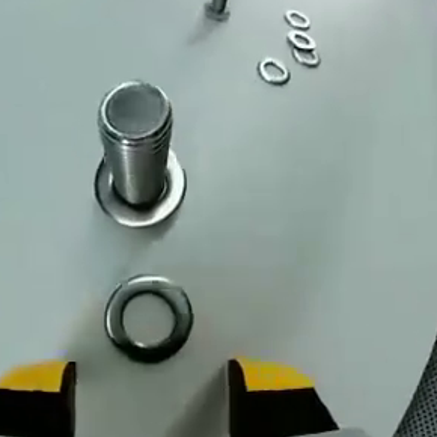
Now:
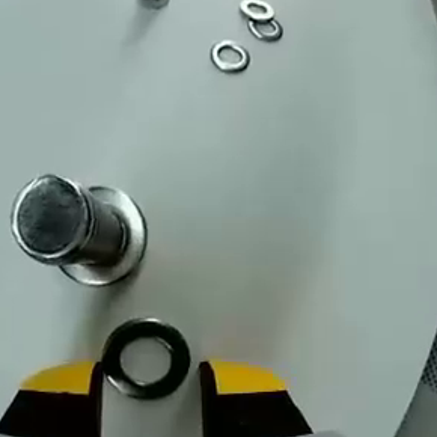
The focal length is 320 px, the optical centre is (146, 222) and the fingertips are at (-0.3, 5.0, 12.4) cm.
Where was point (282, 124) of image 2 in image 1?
[311, 135]
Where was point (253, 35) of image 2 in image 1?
[296, 59]
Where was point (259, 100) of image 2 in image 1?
[295, 112]
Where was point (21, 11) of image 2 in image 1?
out of view
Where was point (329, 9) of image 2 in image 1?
[363, 52]
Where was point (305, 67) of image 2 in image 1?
[336, 93]
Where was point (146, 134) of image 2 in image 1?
[194, 118]
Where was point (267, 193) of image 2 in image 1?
[291, 190]
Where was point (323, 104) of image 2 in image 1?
[348, 127]
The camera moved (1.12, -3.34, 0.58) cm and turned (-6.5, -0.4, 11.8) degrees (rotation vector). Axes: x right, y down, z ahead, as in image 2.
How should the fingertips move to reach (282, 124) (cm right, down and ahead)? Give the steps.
Same point in image 1: (311, 135)
Lens distortion: too large to triangulate
Depth by eye ~ 13.4 cm
Right of the camera ~ 6.3 cm
Down from the camera ~ -4.6 cm
Offset = (right, down, depth) - fingertips = (6.3, -4.6, 13.4) - (-0.3, 5.0, 12.4) = (6.6, -9.6, 1.0) cm
Between the fingers? no
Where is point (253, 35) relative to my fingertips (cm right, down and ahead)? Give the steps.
Same point in image 1: (296, 59)
Lens distortion: too large to triangulate
Depth by eye ~ 14.0 cm
Right of the camera ~ 5.6 cm
Down from the camera ~ -9.8 cm
Offset = (right, down, depth) - fingertips = (5.6, -9.8, 14.0) - (-0.3, 5.0, 12.4) = (5.9, -14.8, 1.6) cm
Between the fingers? no
